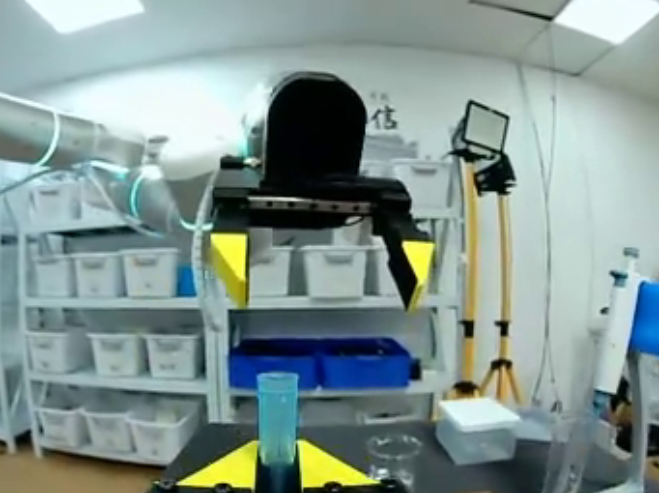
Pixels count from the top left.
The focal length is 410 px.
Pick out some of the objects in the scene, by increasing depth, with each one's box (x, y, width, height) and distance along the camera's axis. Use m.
1. white storage bin: [437, 398, 83, 68], 0.515 m
2. white storage bin: [301, 246, 66, 52], 1.788 m
3. blue storage bin: [319, 338, 93, 51], 1.807 m
4. white storage bin: [392, 159, 60, 58], 1.809 m
5. blue storage bin: [228, 338, 93, 53], 1.864 m
6. white storage bin: [122, 247, 58, 51], 1.900 m
7. white storage bin: [128, 404, 71, 60], 1.913 m
8. white storage bin: [249, 247, 45, 53], 1.913 m
9. white storage bin: [83, 408, 50, 46], 1.957 m
10. white storage bin: [72, 253, 52, 45], 1.979 m
11. white storage bin: [87, 333, 60, 44], 2.002 m
12. white storage bin: [145, 334, 58, 45], 2.010 m
13. white storage bin: [27, 329, 64, 44], 2.039 m
14. white storage bin: [31, 255, 44, 43], 2.041 m

